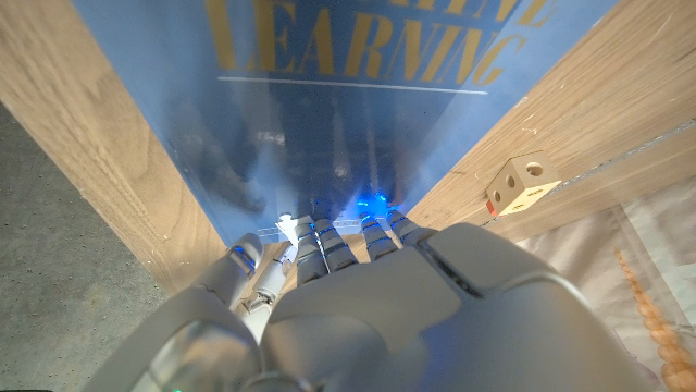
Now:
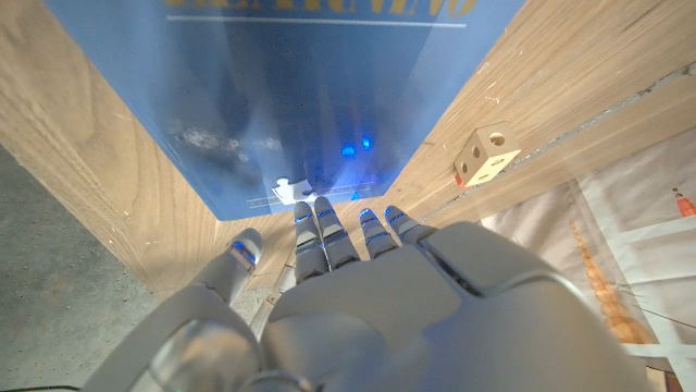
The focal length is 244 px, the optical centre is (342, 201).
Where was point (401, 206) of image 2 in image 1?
hidden
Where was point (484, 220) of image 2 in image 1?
[515, 245]
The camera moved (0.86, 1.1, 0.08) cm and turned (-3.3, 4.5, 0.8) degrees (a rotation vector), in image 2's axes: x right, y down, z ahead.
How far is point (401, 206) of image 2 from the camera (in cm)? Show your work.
Match in image 1: hidden, so can't triangulate
Estimated depth ≈ 37.7 cm
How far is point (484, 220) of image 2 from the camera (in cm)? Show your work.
Match in image 1: (515, 245)
Lens distortion: small
Corrected for the turn = (515, 245) rotated by (3.3, -4.5, -0.8) degrees = (487, 227)
Shift in y = 227 - 220 = 7 px, too small to triangulate
Estimated depth ≈ 61.9 cm
